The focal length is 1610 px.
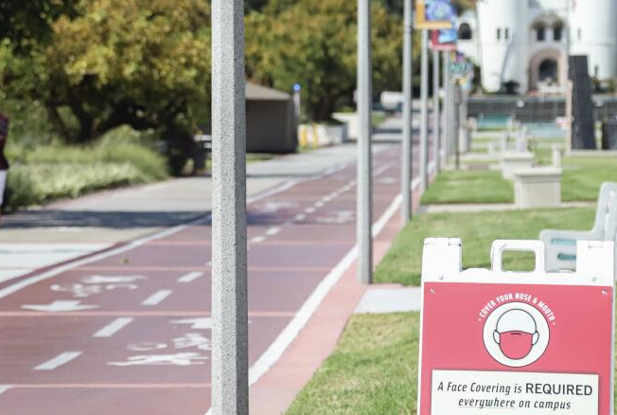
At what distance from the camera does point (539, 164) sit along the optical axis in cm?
4787

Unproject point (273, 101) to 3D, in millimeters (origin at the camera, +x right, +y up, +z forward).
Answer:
(-1429, 4374, 66865)

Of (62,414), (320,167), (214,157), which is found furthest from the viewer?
(320,167)

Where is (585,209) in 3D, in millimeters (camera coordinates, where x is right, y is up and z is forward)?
(4507, -38, 26081)

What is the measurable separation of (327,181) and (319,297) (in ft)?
90.4

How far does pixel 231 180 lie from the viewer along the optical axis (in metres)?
7.27

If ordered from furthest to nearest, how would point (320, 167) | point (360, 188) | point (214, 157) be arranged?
point (320, 167), point (360, 188), point (214, 157)

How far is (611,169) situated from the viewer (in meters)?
38.8

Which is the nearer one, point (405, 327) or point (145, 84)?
point (405, 327)

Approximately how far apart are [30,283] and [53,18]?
10.8 m

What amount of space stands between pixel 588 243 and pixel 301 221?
2228 centimetres

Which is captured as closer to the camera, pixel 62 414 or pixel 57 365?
pixel 62 414

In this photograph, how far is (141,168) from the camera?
143ft

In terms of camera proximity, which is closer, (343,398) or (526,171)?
(343,398)

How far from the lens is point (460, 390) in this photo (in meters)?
6.18

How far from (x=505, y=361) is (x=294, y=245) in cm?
1722

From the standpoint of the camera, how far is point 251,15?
2790 inches

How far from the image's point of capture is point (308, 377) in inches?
464

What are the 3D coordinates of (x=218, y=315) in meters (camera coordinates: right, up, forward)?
(-0.41, -0.49, 7.27)

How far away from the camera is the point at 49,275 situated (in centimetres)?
1916

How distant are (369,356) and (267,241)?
1200 cm

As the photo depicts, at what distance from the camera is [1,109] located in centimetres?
4863

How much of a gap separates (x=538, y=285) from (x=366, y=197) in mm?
11935
